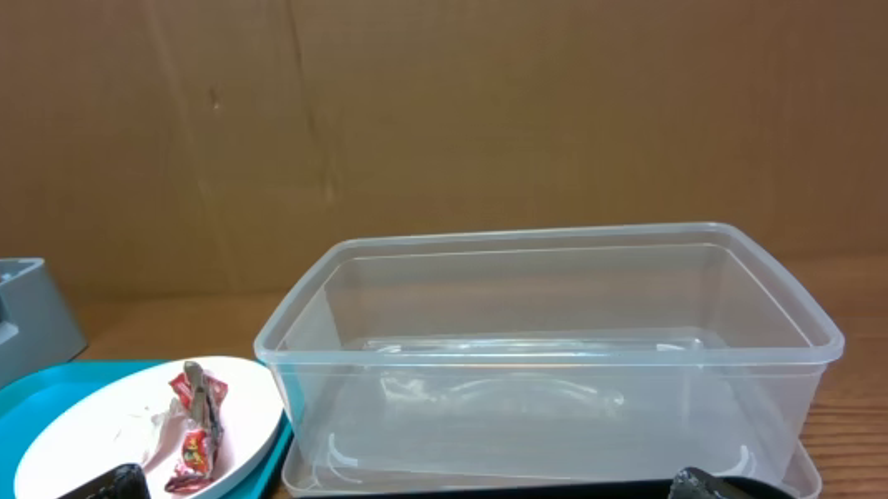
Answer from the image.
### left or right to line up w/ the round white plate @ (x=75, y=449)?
Left.

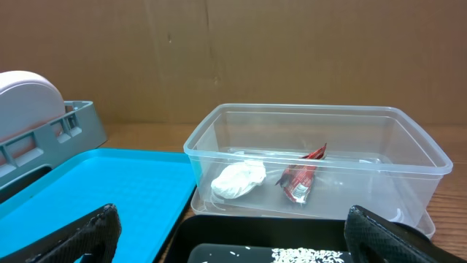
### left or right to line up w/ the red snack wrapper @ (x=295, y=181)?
Right.

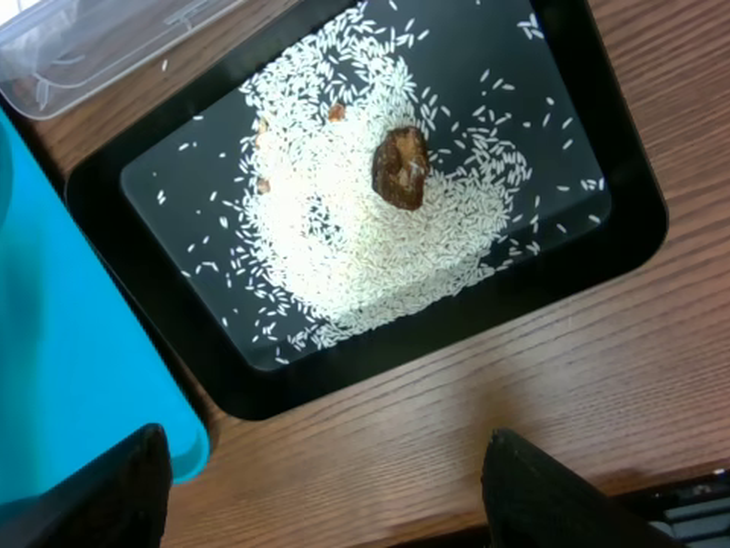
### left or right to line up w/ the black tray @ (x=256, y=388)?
Left.

